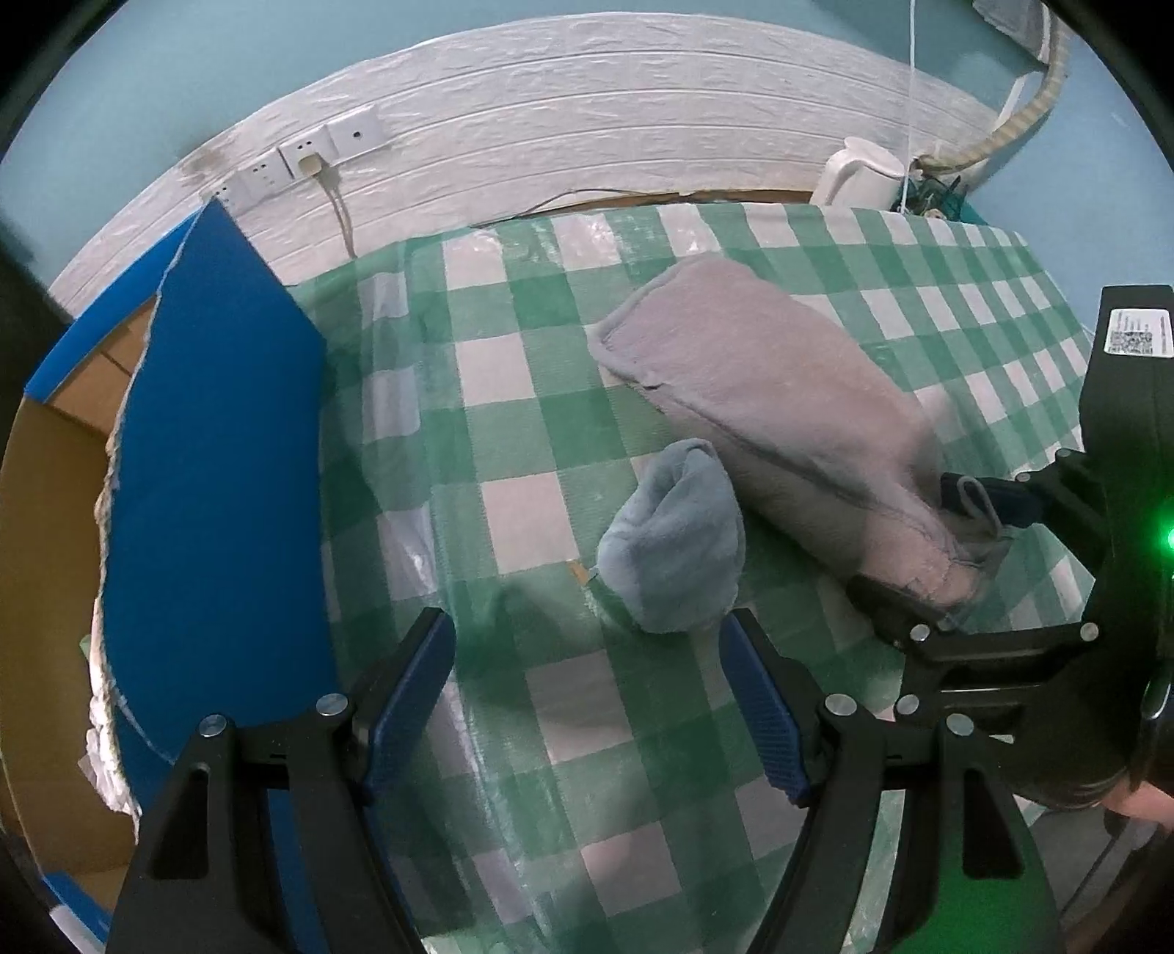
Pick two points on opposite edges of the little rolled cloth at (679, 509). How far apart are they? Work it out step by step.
True size ≈ 6.3 cm
Opposite edges: (652, 634), (695, 439)
Apparent size = sqrt((695 - 652)^2 + (634 - 439)^2) = 200 px
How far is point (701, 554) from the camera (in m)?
0.129
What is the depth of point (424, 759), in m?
0.138
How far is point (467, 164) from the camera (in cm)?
57.6
